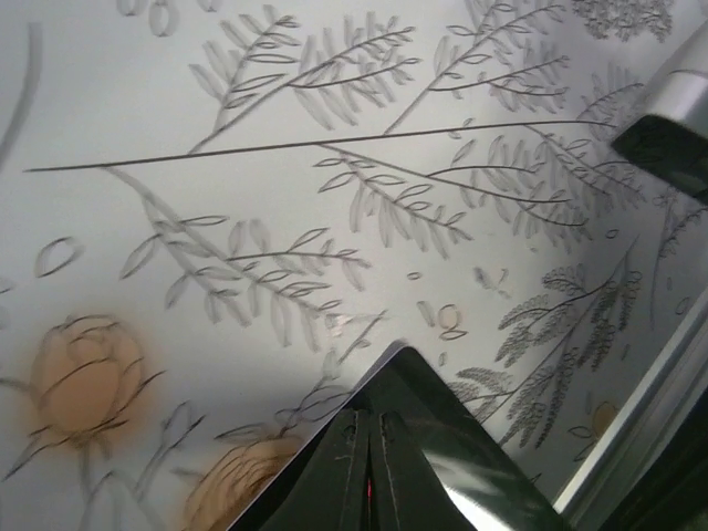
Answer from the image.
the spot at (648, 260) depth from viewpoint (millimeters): 147
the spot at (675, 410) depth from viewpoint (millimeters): 146
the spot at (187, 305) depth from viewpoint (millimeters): 84
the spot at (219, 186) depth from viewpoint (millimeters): 86
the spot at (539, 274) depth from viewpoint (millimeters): 125
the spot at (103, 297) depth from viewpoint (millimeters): 78
